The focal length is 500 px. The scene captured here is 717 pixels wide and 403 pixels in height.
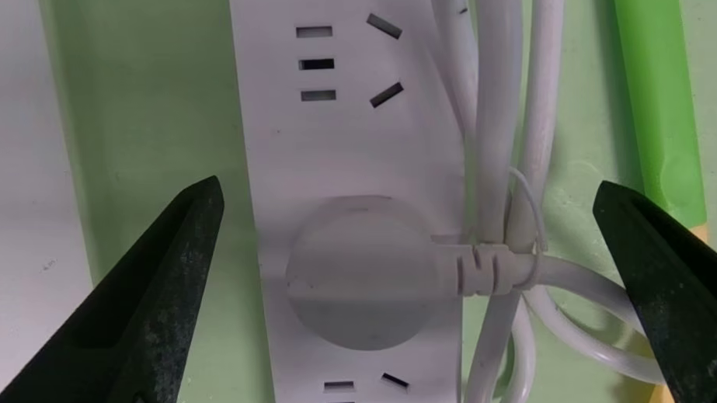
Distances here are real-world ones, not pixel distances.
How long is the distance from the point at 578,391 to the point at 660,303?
83 mm

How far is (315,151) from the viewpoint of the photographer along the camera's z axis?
108mm

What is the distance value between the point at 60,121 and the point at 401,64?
0.098 m

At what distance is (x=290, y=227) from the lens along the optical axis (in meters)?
0.113

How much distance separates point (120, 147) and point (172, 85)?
0.92 inches

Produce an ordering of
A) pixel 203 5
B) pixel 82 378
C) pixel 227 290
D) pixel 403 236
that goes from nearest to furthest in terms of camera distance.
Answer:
1. pixel 82 378
2. pixel 403 236
3. pixel 203 5
4. pixel 227 290

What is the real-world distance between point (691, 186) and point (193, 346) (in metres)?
0.150

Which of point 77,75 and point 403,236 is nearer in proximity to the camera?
point 403,236

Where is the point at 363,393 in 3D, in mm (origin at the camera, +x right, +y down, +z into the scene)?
(1, 48, 125)

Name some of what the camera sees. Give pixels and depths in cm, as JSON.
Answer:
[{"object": "power strip", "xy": [346, 121], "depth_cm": 10.7}]

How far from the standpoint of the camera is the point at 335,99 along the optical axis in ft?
0.346

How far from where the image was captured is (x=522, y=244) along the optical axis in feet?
0.346

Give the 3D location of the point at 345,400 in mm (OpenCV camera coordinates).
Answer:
(-3, 50, 126)

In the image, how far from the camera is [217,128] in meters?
0.138

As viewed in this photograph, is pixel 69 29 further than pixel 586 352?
No

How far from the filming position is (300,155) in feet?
0.357

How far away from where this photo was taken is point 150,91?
13.5 cm

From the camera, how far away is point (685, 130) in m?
0.126
